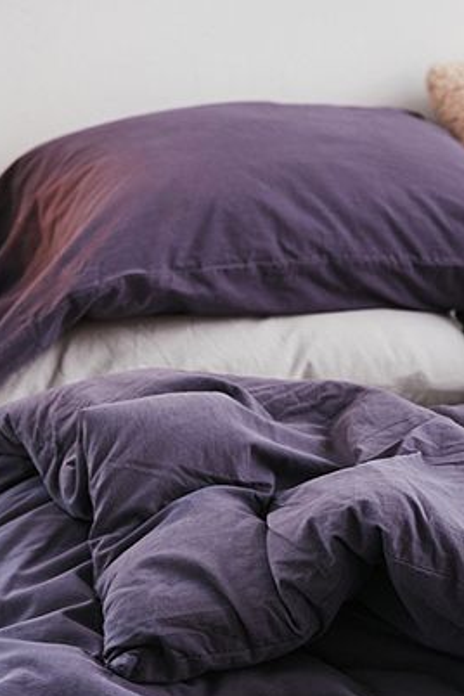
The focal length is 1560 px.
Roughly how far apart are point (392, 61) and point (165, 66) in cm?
33

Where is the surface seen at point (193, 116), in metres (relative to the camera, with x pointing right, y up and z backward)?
(-0.05, 0.29, -1.98)

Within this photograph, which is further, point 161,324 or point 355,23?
point 355,23

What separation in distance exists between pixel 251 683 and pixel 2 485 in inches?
17.5

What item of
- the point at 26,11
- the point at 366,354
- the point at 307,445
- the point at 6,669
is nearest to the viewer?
the point at 6,669

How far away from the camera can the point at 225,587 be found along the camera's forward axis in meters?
1.19

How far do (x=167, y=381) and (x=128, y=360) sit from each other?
0.82 feet

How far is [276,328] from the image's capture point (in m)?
1.78

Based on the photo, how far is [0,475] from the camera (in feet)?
5.12

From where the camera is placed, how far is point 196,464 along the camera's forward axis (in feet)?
4.40

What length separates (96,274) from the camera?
1.71 meters

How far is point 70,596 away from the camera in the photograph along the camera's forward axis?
1.31 meters

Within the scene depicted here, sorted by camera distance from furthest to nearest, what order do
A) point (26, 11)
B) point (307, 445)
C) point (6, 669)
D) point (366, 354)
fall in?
point (26, 11), point (366, 354), point (307, 445), point (6, 669)

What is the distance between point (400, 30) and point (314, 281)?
640mm

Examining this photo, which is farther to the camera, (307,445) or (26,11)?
(26,11)

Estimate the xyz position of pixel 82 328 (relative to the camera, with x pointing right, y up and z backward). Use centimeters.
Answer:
(-17, 2, -178)

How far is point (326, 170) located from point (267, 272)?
0.49ft

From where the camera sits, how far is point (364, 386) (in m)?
1.51

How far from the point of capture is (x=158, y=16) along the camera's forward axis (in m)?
2.23

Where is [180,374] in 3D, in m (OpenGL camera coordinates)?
(-0.05, -0.03, -1.51)

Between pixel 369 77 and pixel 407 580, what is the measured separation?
1.27 meters

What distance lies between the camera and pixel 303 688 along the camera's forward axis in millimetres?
1189

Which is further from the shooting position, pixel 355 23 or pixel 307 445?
pixel 355 23
